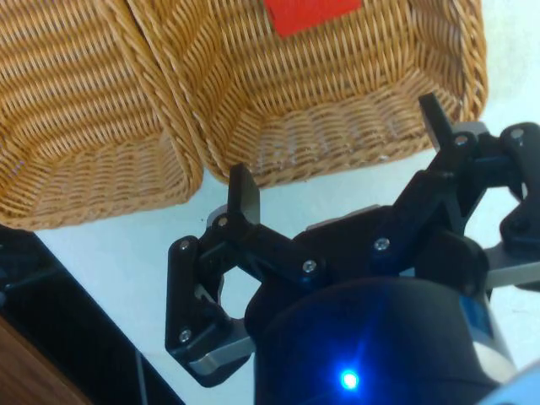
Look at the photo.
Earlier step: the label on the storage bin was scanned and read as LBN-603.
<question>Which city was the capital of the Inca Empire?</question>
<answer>The capital of the Inca Empire was Cusco.</answer>
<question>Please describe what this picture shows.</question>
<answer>The picture shows a black two-fingered robotic gripper with a glowing light, positioned over a pale surface beside woven baskets, one of which holds a red object.</answer>
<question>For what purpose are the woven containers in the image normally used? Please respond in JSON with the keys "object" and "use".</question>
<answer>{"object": "wicker basket", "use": "holding and storing items"}</answer>
<question>The spot at [391, 175] is how far from the camera? Measure in cm.</question>
<answer>44.2</answer>
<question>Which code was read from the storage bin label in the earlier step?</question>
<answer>The code read from the storage bin label was LBN-603.</answer>
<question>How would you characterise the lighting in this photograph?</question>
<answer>Bright, with some overexposed areas.</answer>
<question>If I'm looking through this camera, how far away is the red cube located at [312, 13]? Measure in cm.</question>
<answer>28.7</answer>
